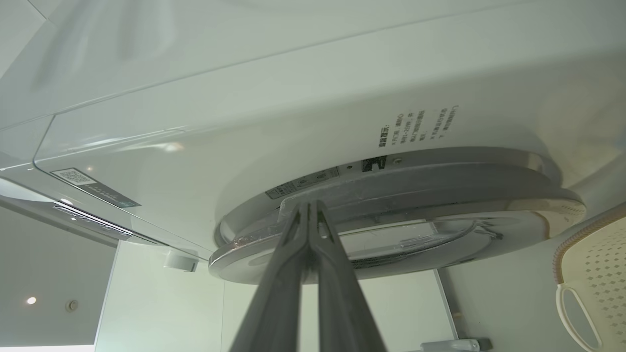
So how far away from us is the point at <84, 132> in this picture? 5.7 inches
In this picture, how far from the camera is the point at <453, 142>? 6.1 inches
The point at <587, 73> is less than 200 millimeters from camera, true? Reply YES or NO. YES
